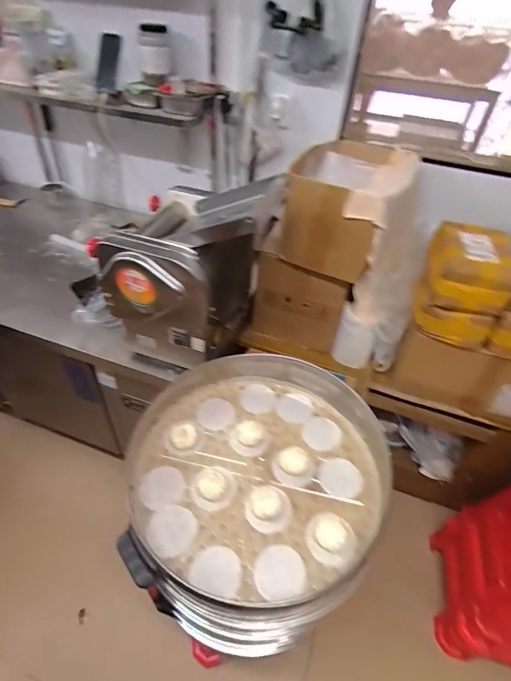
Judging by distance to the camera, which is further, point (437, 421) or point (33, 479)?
point (33, 479)

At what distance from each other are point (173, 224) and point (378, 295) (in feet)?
2.181

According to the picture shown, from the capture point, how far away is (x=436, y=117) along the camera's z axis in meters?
1.838

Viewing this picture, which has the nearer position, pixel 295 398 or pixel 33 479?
pixel 295 398

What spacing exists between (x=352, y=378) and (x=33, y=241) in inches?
50.23

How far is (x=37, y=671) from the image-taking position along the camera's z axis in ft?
3.725

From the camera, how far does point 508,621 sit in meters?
0.985

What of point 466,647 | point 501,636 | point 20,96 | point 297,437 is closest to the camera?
point 297,437

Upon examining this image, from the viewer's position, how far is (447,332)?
100.6cm

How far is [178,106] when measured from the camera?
1105 millimetres

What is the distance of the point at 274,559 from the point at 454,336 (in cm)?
72.5

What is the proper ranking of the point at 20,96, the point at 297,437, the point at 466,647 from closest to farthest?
the point at 297,437 < the point at 466,647 < the point at 20,96

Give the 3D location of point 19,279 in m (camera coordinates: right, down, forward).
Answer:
(-0.826, -0.214, 1.306)

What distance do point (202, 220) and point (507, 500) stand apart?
1190 millimetres

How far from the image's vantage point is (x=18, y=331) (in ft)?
3.510

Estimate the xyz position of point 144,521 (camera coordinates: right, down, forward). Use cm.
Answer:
(-21.2, 34.4, 71.1)

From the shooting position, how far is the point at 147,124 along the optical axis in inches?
47.44

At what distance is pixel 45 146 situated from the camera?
157.3 cm

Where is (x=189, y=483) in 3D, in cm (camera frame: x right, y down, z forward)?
(-13.4, 29.2, 76.0)

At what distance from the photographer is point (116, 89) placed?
127.1 centimetres

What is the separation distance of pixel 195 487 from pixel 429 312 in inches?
28.73

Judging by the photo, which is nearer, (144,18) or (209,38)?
(144,18)

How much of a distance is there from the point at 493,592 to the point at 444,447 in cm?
43.2
